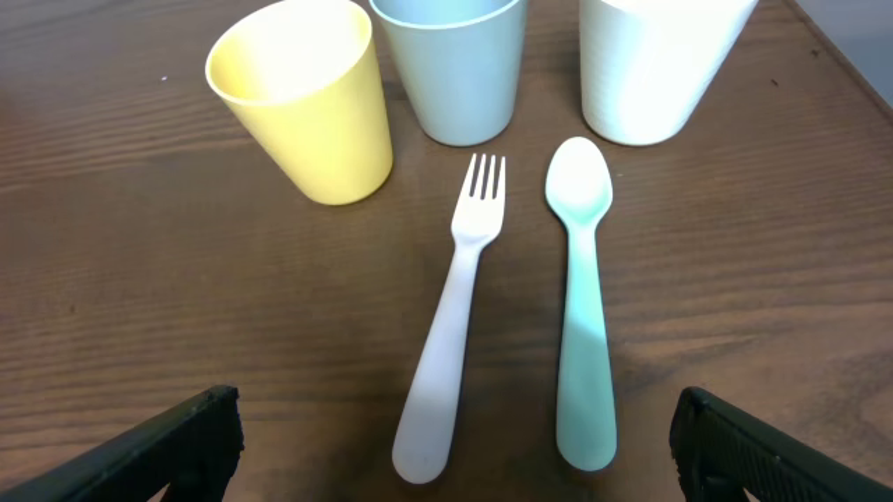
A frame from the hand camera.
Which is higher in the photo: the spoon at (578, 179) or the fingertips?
the spoon at (578, 179)

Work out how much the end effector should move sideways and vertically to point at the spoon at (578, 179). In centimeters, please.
6.8 cm right / 0.2 cm up

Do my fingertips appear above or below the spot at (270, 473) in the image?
above

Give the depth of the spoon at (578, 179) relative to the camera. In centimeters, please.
23.8 cm

